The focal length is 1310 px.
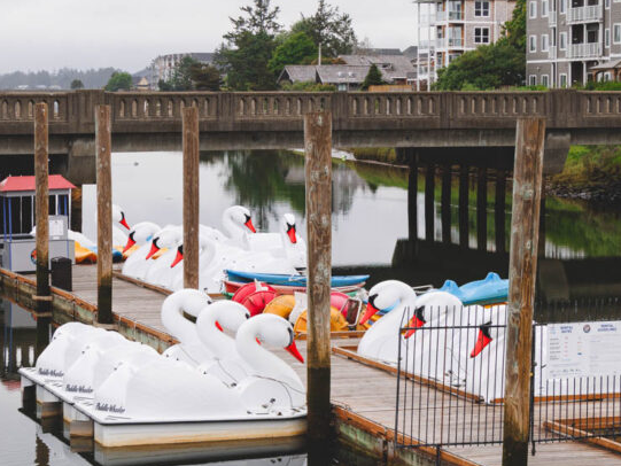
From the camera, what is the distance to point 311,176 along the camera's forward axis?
61.2 ft

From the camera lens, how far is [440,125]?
44560mm

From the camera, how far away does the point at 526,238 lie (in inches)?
610

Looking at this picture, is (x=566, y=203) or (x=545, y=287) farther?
(x=566, y=203)

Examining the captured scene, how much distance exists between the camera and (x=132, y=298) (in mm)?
32150

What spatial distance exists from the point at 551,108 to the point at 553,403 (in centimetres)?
2651

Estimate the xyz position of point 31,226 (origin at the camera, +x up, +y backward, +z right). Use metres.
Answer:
(0.19, -38.77, -8.33)

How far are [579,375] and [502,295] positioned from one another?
39.8ft

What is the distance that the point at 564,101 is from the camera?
45352 millimetres

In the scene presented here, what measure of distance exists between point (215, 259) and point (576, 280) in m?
12.4

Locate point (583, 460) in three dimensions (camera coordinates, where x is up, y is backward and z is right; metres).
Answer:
(-2.94, -17.05, 3.52)

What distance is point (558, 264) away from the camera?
44059 millimetres

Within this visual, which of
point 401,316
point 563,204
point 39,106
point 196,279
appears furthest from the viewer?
point 563,204

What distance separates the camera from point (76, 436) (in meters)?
20.6

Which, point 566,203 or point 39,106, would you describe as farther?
point 566,203

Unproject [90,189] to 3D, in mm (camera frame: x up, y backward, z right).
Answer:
(2423, -73206, -12418)

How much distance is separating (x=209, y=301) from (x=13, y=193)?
51.2 ft

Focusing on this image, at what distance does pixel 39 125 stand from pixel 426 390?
16081 mm

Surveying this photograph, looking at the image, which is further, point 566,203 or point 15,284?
point 566,203

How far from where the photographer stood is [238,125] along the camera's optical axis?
42295mm

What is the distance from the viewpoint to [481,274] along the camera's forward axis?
42687 millimetres

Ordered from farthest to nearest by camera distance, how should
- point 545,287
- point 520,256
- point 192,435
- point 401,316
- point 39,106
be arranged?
point 545,287 > point 39,106 > point 401,316 > point 192,435 > point 520,256

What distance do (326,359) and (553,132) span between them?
28.2 metres
